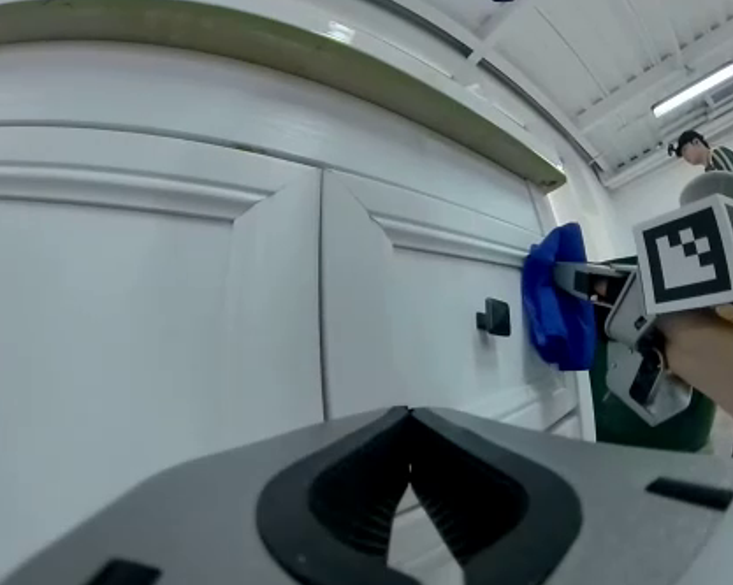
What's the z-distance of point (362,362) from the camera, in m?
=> Approximately 0.155 m.
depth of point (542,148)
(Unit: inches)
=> Approximately 11.1 in.
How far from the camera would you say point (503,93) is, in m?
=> Approximately 1.887 m.
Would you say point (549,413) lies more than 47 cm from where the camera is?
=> No.
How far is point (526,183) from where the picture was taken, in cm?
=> Approximately 31.7 cm.
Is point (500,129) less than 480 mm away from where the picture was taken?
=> Yes.
